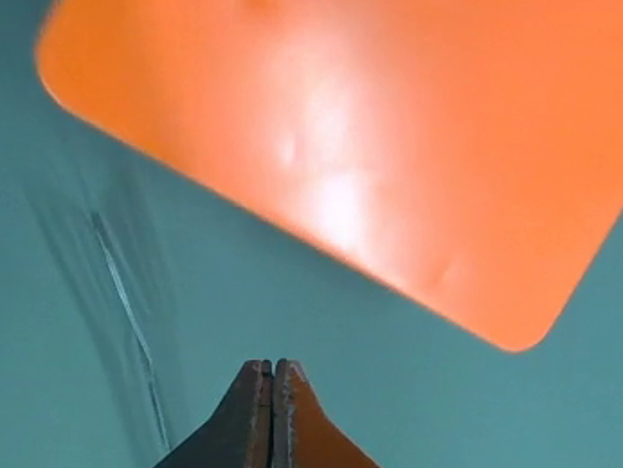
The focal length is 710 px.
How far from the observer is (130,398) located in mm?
276

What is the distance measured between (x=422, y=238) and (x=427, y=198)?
1.3 cm

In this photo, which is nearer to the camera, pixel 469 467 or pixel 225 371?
pixel 225 371

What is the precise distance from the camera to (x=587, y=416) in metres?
0.371

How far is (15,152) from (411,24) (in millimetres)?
141

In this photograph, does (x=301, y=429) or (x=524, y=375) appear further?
(x=524, y=375)

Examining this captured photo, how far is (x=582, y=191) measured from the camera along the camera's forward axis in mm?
252

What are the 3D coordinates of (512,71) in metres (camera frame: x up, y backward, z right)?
(0.052, -0.233, 0.064)

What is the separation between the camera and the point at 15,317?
9.99 inches

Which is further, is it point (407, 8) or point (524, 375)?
point (524, 375)

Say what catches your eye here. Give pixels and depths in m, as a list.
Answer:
- box [424,71]: 0.222 m

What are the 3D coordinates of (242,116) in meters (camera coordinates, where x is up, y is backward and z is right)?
(0.034, -0.204, -0.020)

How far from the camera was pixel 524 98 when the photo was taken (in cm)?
23.6

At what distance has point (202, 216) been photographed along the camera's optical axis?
274 millimetres

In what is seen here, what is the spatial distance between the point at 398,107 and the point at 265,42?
0.046 metres

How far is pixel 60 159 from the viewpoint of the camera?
25.1 cm

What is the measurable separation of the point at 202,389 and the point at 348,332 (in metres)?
0.068

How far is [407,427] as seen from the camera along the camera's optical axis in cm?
32.9
